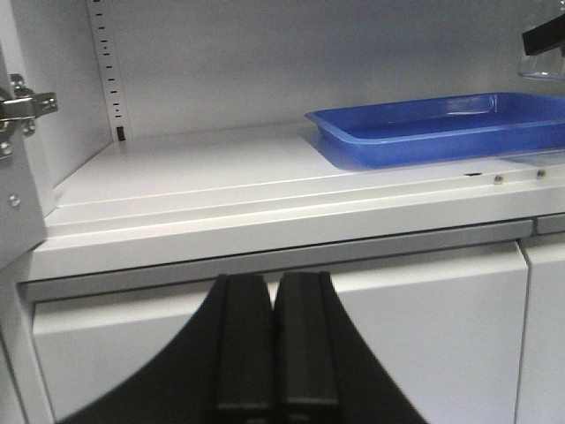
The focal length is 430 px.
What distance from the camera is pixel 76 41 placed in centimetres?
61.4

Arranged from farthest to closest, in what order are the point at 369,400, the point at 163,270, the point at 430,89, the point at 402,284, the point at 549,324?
the point at 430,89
the point at 549,324
the point at 402,284
the point at 163,270
the point at 369,400

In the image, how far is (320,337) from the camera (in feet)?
0.274

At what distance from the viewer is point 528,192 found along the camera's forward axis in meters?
0.372

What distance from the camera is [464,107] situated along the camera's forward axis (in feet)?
2.240

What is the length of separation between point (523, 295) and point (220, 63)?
564 mm

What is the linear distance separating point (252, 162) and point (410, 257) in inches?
8.57

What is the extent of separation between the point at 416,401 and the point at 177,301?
0.243 m

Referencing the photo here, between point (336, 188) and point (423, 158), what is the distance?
0.110 metres

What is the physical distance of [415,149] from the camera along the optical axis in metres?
0.433

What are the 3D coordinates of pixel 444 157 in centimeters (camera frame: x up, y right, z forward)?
(3.6, 17.6, 44.9)

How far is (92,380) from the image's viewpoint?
367 mm

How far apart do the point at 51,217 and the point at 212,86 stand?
1.426ft

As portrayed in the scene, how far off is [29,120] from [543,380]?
0.522m

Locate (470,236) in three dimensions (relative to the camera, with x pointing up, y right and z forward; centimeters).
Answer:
(-3.7, 16.9, 37.7)

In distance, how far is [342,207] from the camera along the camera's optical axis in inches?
14.56

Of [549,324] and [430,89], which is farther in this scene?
[430,89]

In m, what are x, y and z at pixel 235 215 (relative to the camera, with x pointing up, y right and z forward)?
(-0.019, -0.032, 0.370)

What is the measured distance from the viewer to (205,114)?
76.3 centimetres

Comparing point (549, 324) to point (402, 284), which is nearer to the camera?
point (402, 284)

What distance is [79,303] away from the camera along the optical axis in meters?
0.360

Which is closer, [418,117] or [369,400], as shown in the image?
[369,400]

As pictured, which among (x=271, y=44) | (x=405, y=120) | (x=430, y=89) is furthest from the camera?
(x=430, y=89)
